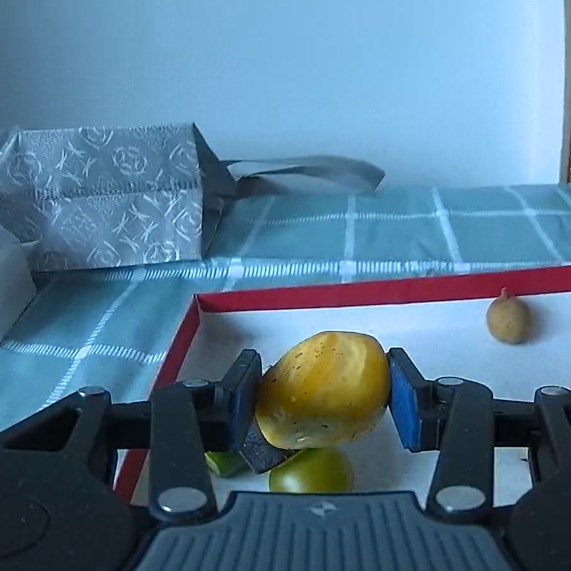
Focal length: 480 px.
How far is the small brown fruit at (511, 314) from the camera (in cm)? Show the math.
Actual size ≈ 2.7 cm
Endpoints: (495, 338), (522, 301)
Size in the image = √((522 - 495)² + (338 - 301)²) = 46 px
Distance from the camera = focal length · actual size / size in the image = 480 · 2.7 / 46 = 28.2 cm
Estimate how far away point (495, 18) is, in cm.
56.5
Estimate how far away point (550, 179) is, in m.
0.60
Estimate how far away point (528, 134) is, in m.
0.63
